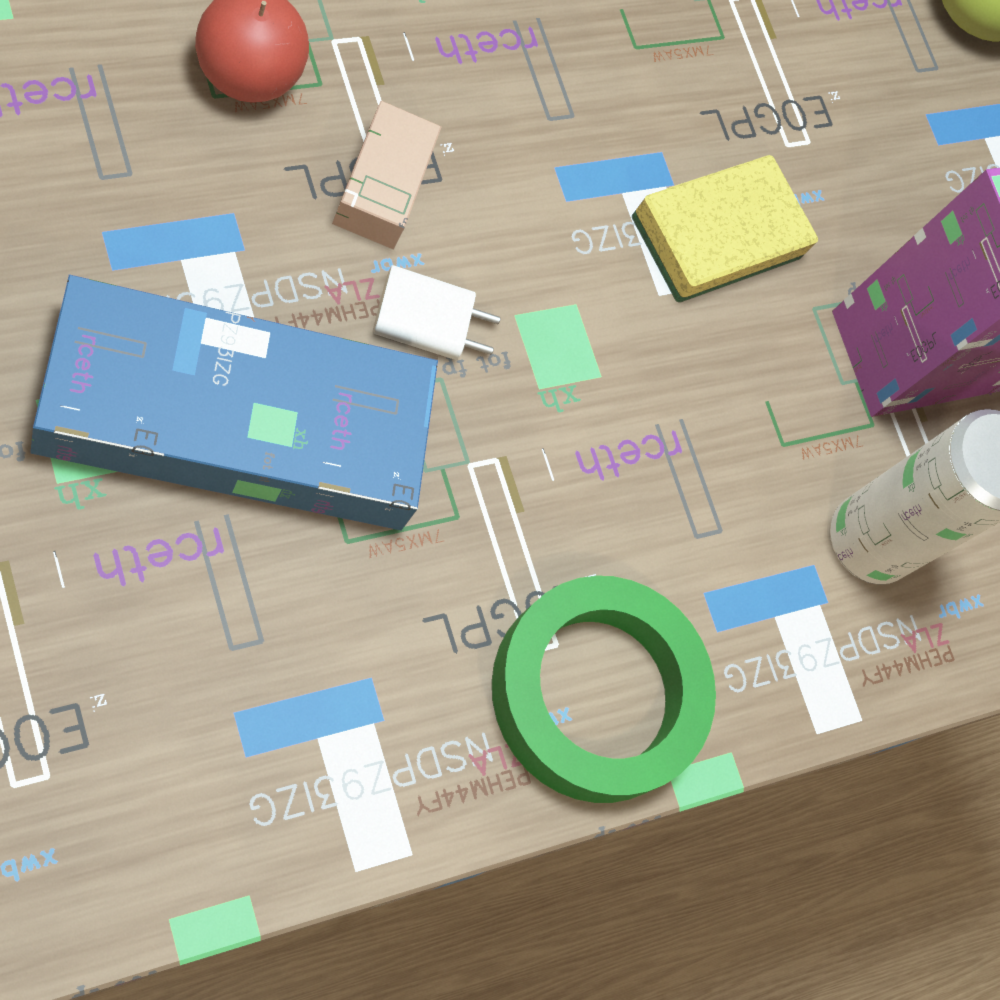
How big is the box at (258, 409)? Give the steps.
True size ≈ 18.6 cm
Edges: (48, 363), (425, 447)
Size in pixels = √((425 - 48)² + (447 - 363)²) = 386 px
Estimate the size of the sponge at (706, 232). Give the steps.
True size ≈ 9.4 cm
Edges: (650, 253), (797, 200)
Size in pixels = √((797 - 650)² + (253 - 200)²) = 156 px
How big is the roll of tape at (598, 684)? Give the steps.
True size ≈ 11.1 cm
Edges: (530, 606), (678, 775)
Size in pixels = √((678 - 530)² + (775 - 606)²) = 225 px
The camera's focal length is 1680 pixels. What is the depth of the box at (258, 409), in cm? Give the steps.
Depth = focal length × true size / size in pixels = 1680 × 18.6 / 386 = 81.0 cm
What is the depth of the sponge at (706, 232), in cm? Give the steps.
Depth = focal length × true size / size in pixels = 1680 × 9.4 / 156 = 101.2 cm
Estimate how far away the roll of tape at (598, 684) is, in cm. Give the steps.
Depth = focal length × true size / size in pixels = 1680 × 11.1 / 225 = 82.9 cm
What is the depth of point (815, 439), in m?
0.950
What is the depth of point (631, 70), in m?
0.998
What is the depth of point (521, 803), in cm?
82.9
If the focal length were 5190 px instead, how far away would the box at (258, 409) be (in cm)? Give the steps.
Depth = focal length × true size / size in pixels = 5190 × 18.6 / 386 = 250.1 cm
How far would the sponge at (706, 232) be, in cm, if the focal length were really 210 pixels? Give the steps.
Depth = focal length × true size / size in pixels = 210 × 9.4 / 156 = 12.7 cm
